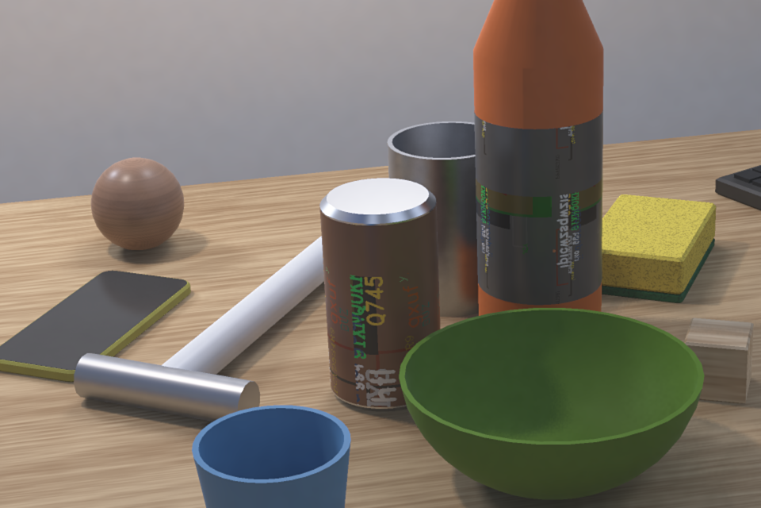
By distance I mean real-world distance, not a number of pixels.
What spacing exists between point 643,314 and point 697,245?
0.244 ft

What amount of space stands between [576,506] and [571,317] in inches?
5.07

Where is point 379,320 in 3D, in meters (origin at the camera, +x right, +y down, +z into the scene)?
(-0.001, 0.037, 0.930)

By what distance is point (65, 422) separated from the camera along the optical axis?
0.96 metres

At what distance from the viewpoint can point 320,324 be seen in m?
1.07

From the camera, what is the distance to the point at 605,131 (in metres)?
1.53

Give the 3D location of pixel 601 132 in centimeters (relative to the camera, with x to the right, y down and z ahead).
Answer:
(13.0, -7.1, 97.2)

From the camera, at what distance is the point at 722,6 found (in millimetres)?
1501

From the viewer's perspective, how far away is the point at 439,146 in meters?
1.10

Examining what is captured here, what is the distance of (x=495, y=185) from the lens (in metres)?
0.97

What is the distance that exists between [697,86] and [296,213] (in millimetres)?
462

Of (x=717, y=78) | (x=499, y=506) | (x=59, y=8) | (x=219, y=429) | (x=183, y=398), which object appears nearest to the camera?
(x=219, y=429)

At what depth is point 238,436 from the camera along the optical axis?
2.575ft

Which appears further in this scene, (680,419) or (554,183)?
(554,183)

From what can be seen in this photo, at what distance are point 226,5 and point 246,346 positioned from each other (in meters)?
0.48

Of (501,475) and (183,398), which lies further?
(183,398)

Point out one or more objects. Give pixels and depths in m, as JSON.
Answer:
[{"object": "bowl", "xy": [551, 398], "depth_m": 0.935}, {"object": "ball", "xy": [137, 203], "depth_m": 1.162}]

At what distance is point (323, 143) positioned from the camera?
58.46 inches
